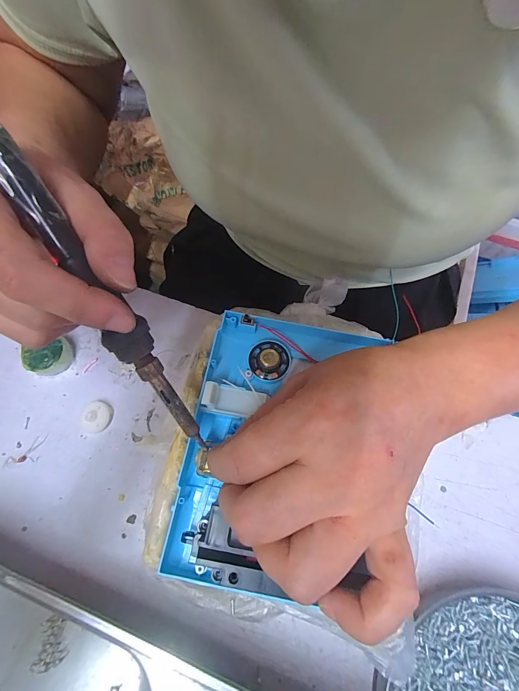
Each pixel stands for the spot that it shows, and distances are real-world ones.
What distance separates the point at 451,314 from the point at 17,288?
17.02 inches

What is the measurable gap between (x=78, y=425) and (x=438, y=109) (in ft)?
0.96

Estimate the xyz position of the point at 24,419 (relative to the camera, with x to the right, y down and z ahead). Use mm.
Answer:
(-177, 56, 233)

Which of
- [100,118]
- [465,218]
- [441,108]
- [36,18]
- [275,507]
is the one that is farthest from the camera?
[100,118]

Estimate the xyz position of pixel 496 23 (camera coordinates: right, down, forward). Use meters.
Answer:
(0.091, -0.124, 0.119)

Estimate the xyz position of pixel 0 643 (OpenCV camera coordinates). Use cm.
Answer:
(-14.9, 17.2, 17.8)

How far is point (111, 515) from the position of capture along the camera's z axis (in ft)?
0.69

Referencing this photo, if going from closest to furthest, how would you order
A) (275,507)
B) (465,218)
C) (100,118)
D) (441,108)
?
(275,507)
(441,108)
(465,218)
(100,118)

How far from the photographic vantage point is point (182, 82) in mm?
186

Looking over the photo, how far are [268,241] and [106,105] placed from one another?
0.24 m

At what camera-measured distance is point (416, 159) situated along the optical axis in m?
0.17

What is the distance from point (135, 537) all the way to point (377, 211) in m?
0.26

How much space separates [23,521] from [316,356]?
22.9 centimetres

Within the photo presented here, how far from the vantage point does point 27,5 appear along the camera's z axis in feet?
0.67

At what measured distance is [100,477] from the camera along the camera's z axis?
0.22 m

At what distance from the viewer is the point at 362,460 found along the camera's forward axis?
0.12 meters

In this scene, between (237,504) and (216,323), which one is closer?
(237,504)

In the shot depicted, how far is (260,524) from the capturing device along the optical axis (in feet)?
0.39

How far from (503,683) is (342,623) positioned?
0.15 metres

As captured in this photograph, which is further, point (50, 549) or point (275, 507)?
point (50, 549)

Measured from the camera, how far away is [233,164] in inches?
7.88

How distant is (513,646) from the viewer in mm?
182

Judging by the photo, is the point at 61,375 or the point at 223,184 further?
the point at 61,375
